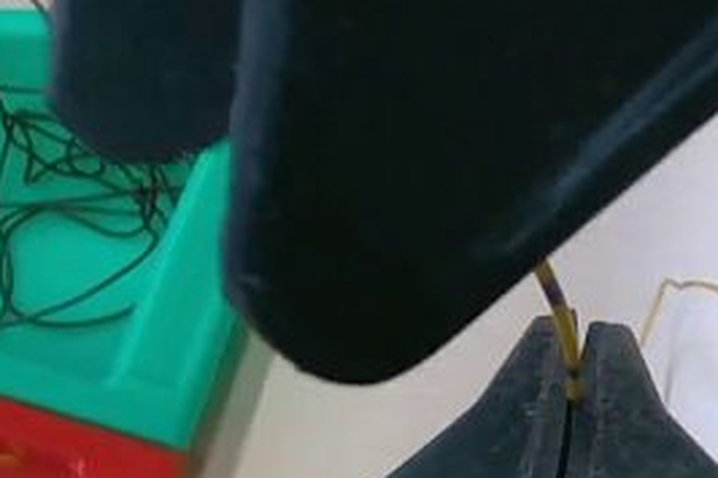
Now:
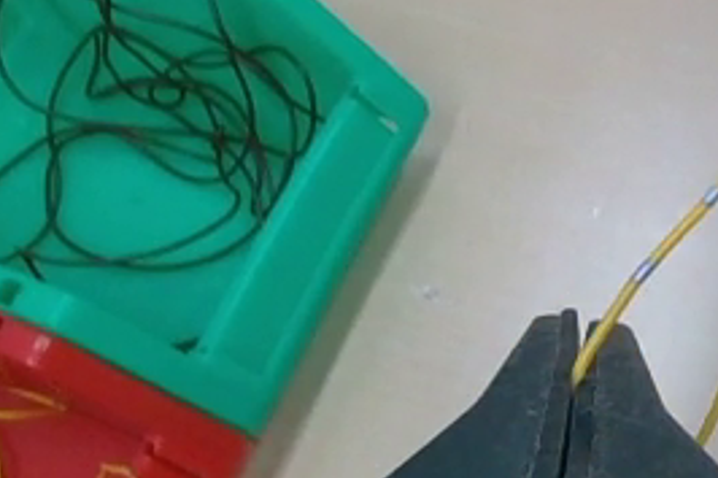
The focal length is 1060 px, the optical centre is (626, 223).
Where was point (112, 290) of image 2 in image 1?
[64, 350]
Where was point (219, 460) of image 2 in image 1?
[150, 477]
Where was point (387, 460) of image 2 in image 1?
[324, 452]
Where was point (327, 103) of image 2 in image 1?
hidden
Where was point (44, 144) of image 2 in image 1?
out of view
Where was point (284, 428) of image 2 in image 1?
[229, 442]
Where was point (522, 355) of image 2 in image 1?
on the gripper
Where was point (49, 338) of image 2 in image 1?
out of view
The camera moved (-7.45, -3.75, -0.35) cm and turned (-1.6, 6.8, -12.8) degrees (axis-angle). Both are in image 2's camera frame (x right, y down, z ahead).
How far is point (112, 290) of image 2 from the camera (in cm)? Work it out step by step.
Same point in image 1: (64, 350)
Lens distortion: small
Corrected for the turn = (64, 350) rotated by (1.6, -6.8, 12.8) degrees = (-119, 177)
Shift in x = -119 - 112 = -231 px
Pixels from centre = -119 - 626 = -745 px
Depth = (focal length · move right - pixels from centre · move ahead) / shift = (1060 · (-7.45) - (-745) · (-0.35)) / (-231) = (-7897 - 260.75) / (-231) = -8157.75 / (-231) = 35.3 cm
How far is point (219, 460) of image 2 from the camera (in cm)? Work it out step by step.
Same point in image 1: (150, 477)
Lens distortion: small
Corrected for the turn = (150, 477) rotated by (1.6, -6.8, 12.8) degrees = (-52, 329)
Shift in x = -52 - 219 = -271 px
Pixels from centre = -52 - 626 = -678 px
Depth = (focal length · move right - pixels from centre · move ahead) / shift = (1060 · (-7.45) - (-678) · (-0.35)) / (-271) = (-7897 - 237.3) / (-271) = -8134.3 / (-271) = 30.0 cm
